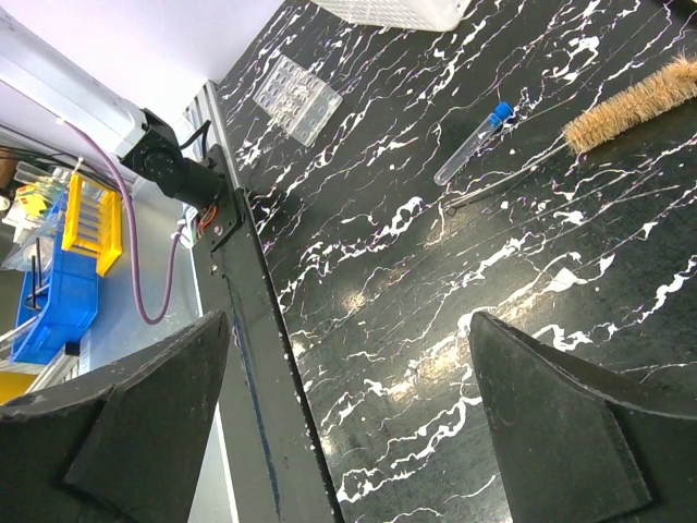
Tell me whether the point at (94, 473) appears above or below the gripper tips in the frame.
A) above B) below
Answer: B)
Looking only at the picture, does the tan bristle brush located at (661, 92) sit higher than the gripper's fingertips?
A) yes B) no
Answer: A)
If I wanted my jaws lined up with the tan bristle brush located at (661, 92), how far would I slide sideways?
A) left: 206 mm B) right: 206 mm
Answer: B)
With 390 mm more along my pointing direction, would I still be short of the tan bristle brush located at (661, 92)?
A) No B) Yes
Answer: A)
